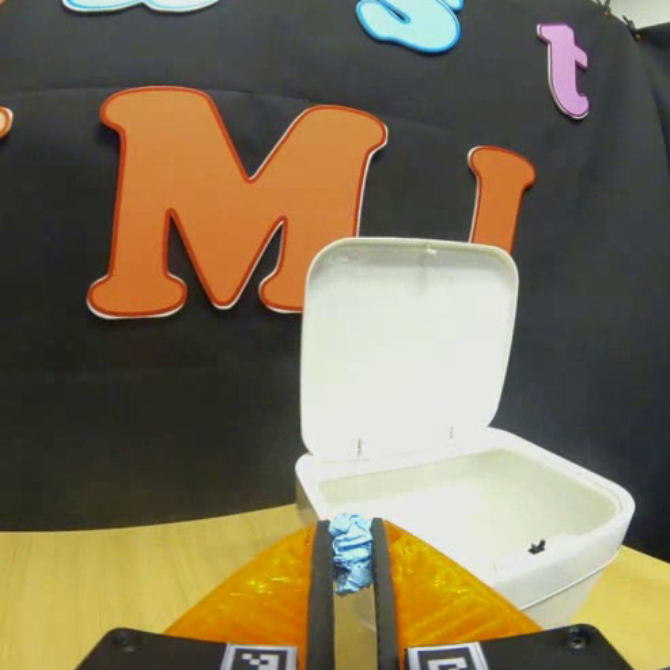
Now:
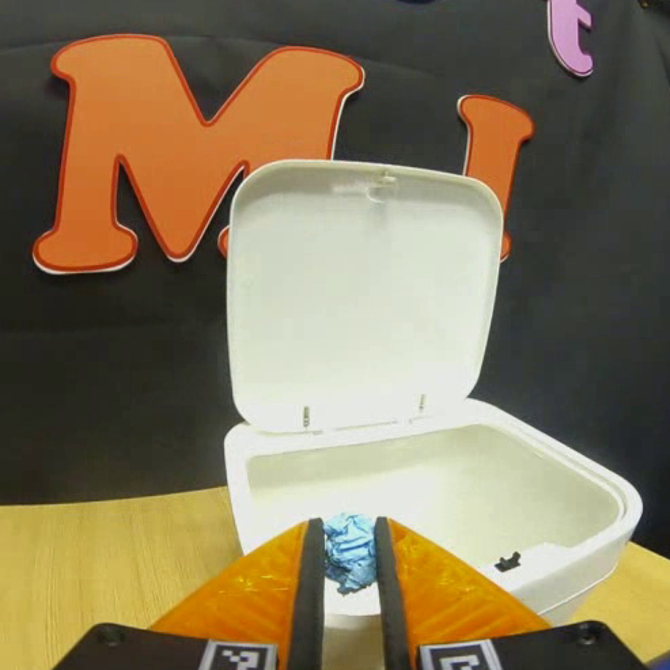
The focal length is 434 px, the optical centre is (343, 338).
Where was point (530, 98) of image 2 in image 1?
[532, 145]
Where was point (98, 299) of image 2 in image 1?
[148, 341]
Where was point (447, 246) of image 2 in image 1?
[475, 305]
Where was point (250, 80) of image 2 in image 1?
[287, 139]
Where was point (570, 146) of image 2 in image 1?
[568, 187]
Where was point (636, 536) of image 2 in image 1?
[629, 539]
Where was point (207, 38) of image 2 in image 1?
[246, 93]
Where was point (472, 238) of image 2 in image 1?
[495, 297]
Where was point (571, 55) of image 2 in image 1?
[569, 98]
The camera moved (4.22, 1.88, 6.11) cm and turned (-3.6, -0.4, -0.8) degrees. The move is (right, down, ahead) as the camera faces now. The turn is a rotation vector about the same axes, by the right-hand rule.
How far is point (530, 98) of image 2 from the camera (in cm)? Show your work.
Match in image 1: (532, 145)
Lens distortion: too large to triangulate
Depth by eye ≈ 56.0 cm
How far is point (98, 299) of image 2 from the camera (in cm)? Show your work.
Match in image 1: (148, 341)
Lens distortion: too large to triangulate
Depth by eye ≈ 43.3 cm
